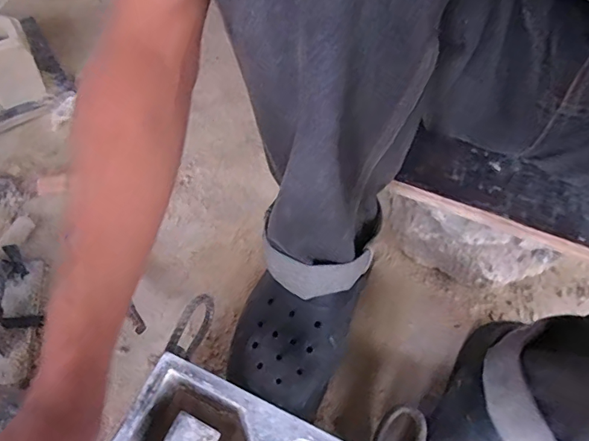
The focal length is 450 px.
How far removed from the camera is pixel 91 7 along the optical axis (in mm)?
947

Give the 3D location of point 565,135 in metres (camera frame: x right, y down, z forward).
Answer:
(0.219, -0.067, 0.437)

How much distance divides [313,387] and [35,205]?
0.505 m

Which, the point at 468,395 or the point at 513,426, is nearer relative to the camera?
the point at 513,426

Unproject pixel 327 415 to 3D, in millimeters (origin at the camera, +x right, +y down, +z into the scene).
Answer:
(34, 219, 499)

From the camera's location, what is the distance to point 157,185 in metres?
0.300

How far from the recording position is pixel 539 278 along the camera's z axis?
62.8 cm

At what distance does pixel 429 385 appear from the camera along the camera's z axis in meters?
0.522

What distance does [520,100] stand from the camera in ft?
1.376

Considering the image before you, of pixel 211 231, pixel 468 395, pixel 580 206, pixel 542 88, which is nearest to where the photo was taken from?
pixel 542 88

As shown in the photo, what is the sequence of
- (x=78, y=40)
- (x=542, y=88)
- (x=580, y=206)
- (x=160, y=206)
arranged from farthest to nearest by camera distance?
1. (x=78, y=40)
2. (x=580, y=206)
3. (x=542, y=88)
4. (x=160, y=206)

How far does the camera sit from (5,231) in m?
0.604

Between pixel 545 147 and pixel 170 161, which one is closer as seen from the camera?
pixel 170 161

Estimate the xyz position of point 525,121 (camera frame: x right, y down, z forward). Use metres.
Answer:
(0.190, -0.080, 0.441)

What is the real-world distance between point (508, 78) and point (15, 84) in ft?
2.313

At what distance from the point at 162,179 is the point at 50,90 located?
0.603m

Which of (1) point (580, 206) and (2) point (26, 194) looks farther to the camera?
(2) point (26, 194)

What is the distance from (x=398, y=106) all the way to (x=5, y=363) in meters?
0.505

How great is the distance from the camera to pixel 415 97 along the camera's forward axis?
0.999ft

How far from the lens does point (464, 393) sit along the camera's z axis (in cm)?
46.3

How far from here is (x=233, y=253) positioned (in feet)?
2.010

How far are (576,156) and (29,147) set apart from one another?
28.82 inches

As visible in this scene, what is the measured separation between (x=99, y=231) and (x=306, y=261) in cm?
20.1
